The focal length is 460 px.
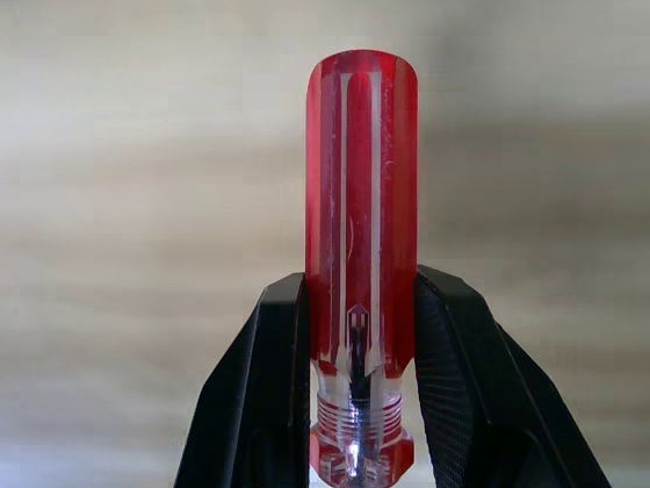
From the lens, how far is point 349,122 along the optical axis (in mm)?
87

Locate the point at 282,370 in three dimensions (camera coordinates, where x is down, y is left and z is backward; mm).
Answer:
(18, 6, -66)

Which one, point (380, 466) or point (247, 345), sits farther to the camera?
point (380, 466)

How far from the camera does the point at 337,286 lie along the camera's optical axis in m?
0.09

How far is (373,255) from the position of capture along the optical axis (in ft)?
0.29

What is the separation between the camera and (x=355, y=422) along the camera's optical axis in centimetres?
9.3

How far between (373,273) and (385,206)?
0.043 ft

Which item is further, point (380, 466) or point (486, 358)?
point (380, 466)

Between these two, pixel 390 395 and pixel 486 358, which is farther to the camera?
pixel 390 395

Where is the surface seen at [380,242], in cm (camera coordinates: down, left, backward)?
(0.0, -1.0, -8.8)

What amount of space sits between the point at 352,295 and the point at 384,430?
0.03 metres

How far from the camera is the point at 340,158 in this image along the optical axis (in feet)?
0.29

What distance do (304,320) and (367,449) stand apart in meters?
0.03

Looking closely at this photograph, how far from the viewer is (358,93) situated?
3.40 inches

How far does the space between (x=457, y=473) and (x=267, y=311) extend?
38 millimetres

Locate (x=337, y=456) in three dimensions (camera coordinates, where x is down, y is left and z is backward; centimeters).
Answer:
(4.5, -0.2, -9.6)

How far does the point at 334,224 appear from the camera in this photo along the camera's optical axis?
8.9 centimetres

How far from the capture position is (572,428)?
6.1 centimetres

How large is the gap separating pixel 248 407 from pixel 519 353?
0.04 meters

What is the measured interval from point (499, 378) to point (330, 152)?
5.0cm

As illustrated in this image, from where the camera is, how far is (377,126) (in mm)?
87
